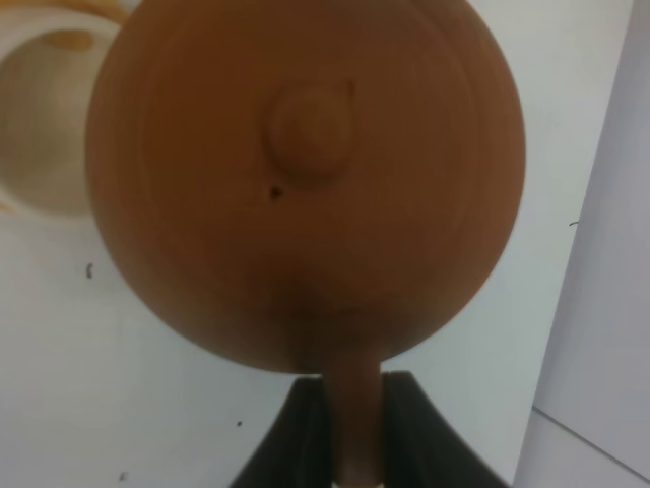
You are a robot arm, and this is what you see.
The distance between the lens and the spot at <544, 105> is 37.9 centimeters.
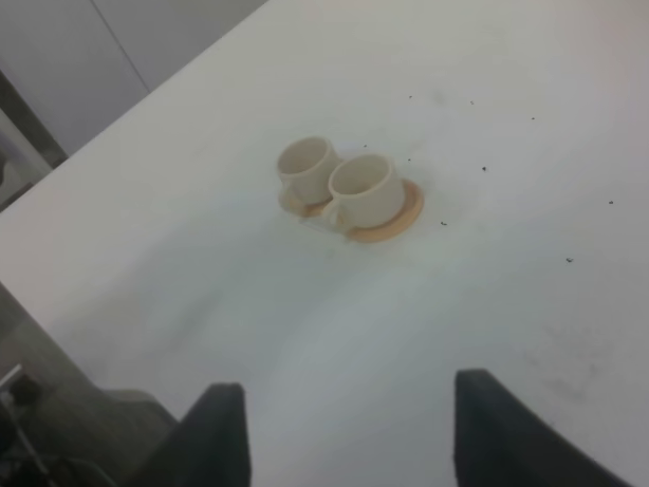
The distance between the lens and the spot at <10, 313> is 196.2 centimeters.
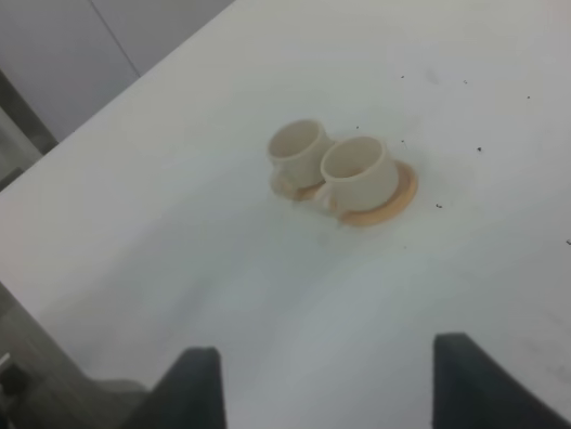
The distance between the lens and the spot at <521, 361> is 38.1 centimeters.
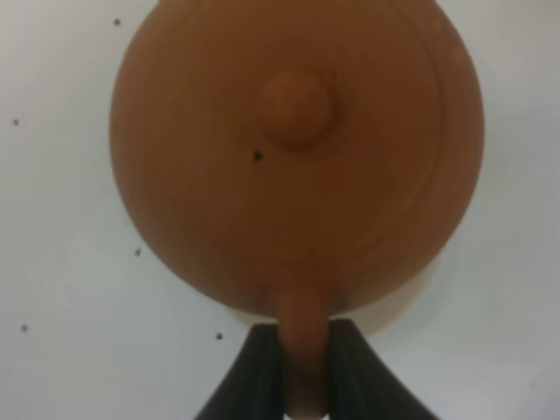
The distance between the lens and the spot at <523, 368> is 25.2 centimeters.
